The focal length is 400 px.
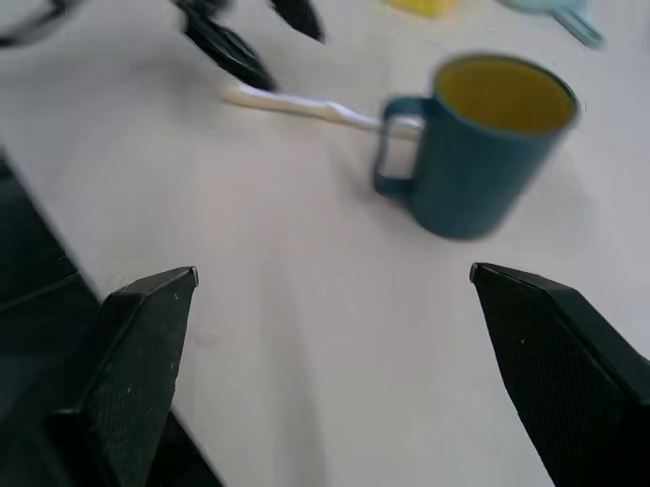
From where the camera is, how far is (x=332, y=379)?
0.22 m

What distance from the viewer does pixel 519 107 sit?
0.814 ft

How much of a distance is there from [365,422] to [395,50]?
369 mm

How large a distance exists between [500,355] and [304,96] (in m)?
0.32

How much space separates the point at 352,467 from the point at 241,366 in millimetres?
76

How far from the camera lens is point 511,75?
242 mm

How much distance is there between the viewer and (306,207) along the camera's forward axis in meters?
0.29

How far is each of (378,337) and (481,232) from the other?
99 millimetres

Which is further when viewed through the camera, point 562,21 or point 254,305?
point 562,21

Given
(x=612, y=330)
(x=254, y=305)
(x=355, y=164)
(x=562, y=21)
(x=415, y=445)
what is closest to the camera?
(x=612, y=330)

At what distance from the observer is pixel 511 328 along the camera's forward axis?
3.32 inches

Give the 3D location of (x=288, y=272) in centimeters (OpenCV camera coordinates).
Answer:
(-1.9, 1.9, 25.4)

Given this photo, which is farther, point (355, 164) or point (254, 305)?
point (355, 164)

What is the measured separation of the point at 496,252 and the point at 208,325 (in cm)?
18.9

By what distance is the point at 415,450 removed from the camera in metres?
0.20

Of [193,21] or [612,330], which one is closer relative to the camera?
[612,330]

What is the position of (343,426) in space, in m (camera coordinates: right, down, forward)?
(0.013, 0.094, 0.202)

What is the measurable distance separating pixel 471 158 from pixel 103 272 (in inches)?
9.04

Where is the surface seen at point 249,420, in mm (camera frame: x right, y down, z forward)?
(-35, 91, 203)

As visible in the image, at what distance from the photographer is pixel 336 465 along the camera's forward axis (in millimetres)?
192

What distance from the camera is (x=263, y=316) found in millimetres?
237

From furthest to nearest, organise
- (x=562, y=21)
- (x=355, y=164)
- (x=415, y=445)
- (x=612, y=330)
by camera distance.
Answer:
1. (x=562, y=21)
2. (x=355, y=164)
3. (x=415, y=445)
4. (x=612, y=330)

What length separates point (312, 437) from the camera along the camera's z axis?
199 mm
